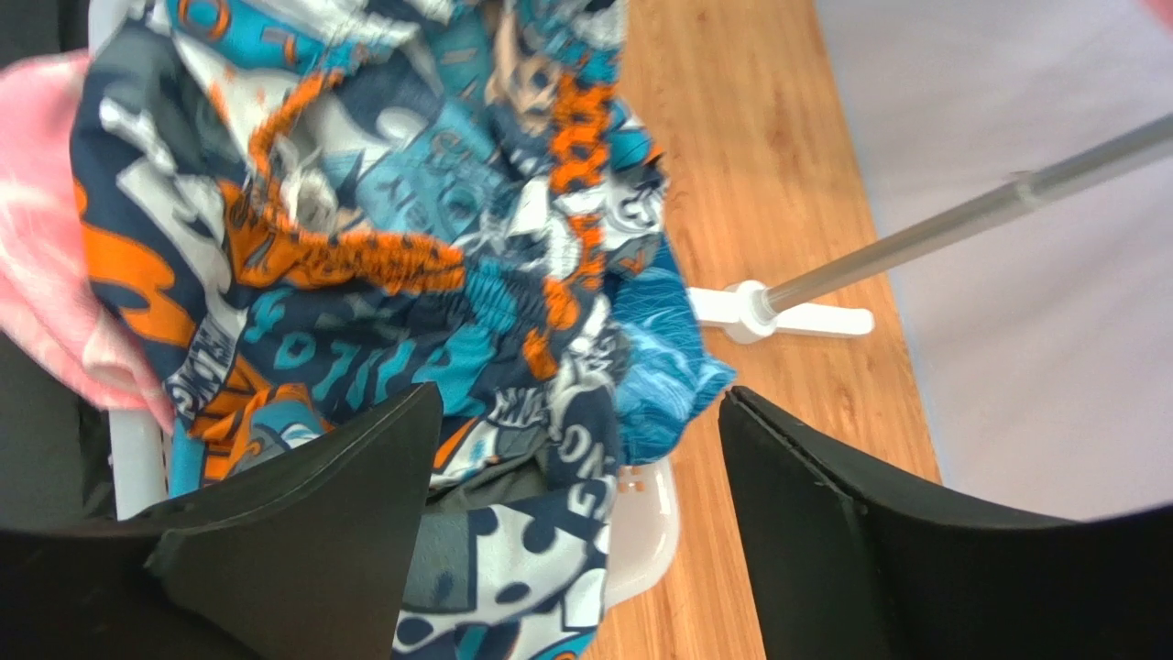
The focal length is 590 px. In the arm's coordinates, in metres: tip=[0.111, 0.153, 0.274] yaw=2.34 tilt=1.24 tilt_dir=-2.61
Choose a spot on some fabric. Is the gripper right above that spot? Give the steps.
Fabric: at (368, 180)
Spot straight below the gripper: (344, 458)
Error right in the picture ≈ -0.032 m, ignoring height (the point only appears right of the landing spot because of the viewpoint)
Error up in the picture ≈ 0.113 m
Picture right, in the arm's axes = (cos(yaw), sin(yaw)) = (cos(2.34), sin(2.34)) = (-0.696, 0.718)
Picture up, in the arm's axes = (-sin(yaw), cos(yaw)) = (-0.718, -0.696)
Move = error right · picture right + error up · picture up = -0.032 · (-0.696, 0.718) + 0.113 · (-0.718, -0.696) = (-0.059, -0.102) m
Target = tip + move = (0.111, 0.153) + (-0.059, -0.102) = (0.052, 0.051) m
Length of the move = √((-0.059)² + (-0.102)²) = 0.118 m
Lined up (within 0.02 m)? 0.118 ≥ 0.02, so no
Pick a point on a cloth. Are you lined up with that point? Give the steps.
Cloth: at (55, 319)
Spot straight below the gripper: (344, 458)
Error right in the picture ≈ -0.127 m
Error up in the picture ≈ 0.035 m
Picture right, in the arm's axes = (cos(yaw), sin(yaw)) = (cos(2.34), sin(2.34)) = (-0.696, 0.718)
Picture up, in the arm's axes = (-sin(yaw), cos(yaw)) = (-0.718, -0.696)
Move = error right · picture right + error up · picture up = -0.127 · (-0.696, 0.718) + 0.035 · (-0.718, -0.696) = (0.063, -0.116) m
Target = tip + move = (0.111, 0.153) + (0.063, -0.116) = (0.174, 0.037) m
Length of the move = √(0.063² + (-0.116)²) = 0.132 m
Lined up (within 0.02 m)? 0.132 ≥ 0.02, so no
